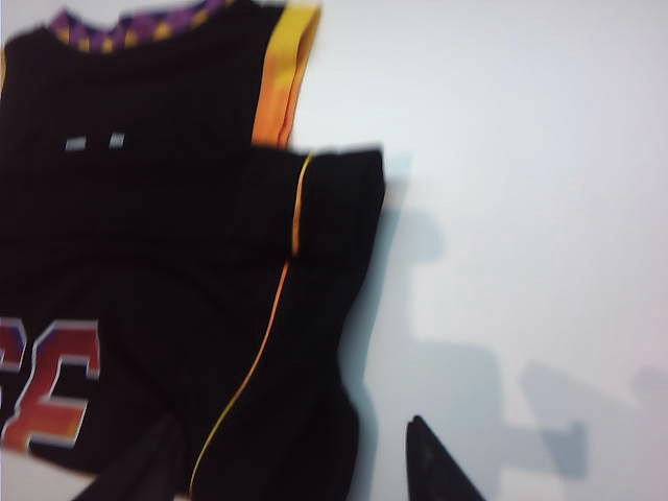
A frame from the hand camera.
For this image, is the camera closer to the spot at pixel [435, 22] or not, when compared with the spot at pixel [585, 98]? Answer: no
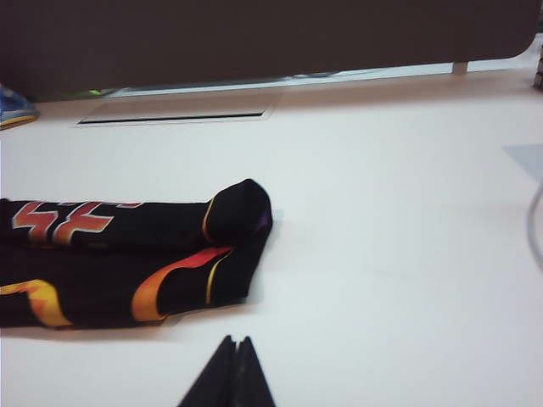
For this image, is the camera closer to the spot at pixel [461, 14] or not, when compared with the spot at pixel [58, 365]? Answer: no
